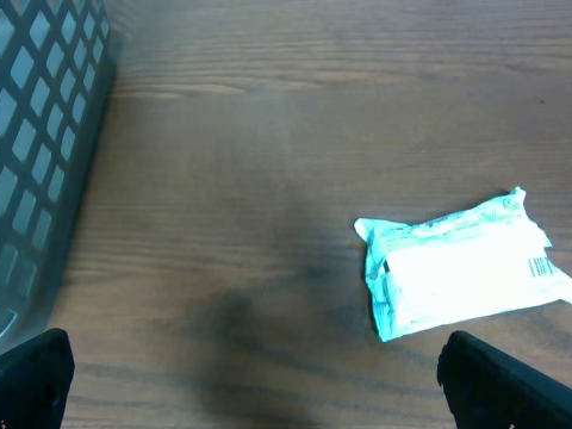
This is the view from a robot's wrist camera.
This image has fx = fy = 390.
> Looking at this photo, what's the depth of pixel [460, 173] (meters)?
0.311 meters
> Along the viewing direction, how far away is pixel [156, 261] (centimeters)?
27.9 centimeters
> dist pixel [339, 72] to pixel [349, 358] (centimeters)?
25.8 centimeters
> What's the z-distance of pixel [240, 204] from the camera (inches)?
11.9 inches
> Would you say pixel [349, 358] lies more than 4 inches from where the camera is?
yes
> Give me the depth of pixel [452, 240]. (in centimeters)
25.5 centimeters
